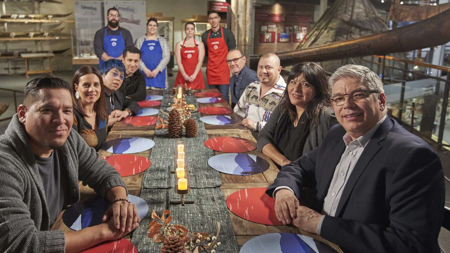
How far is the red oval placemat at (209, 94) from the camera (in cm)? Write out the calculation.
Edges: (194, 94), (221, 94)
Actual span ≈ 34.7 cm
Span in the image = 221 − 194 = 27 px
Focal length ≈ 360 px
Depth = focal length × actual span / span in the image = 360 × 34.7 / 27 = 462.7 cm
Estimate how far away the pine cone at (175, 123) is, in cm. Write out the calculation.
Edges: (175, 108), (175, 137)
Actual span ≈ 21.7 cm
Span in the image = 137 − 108 = 29 px
Depth = focal length × actual span / span in the image = 360 × 21.7 / 29 = 269.4 cm
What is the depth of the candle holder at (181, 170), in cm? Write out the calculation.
Edges: (184, 144), (176, 204)
Actual span ≈ 27.5 cm
Span in the image = √((184 − 176)² + (204 − 144)²) = 61 px
Depth = focal length × actual span / span in the image = 360 × 27.5 / 61 = 162.3 cm
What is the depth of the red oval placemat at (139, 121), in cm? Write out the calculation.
Edges: (122, 121), (156, 120)
Actual span ≈ 30.9 cm
Span in the image = √((156 − 122)² + (121 − 120)²) = 34 px
Depth = focal length × actual span / span in the image = 360 × 30.9 / 34 = 327.2 cm
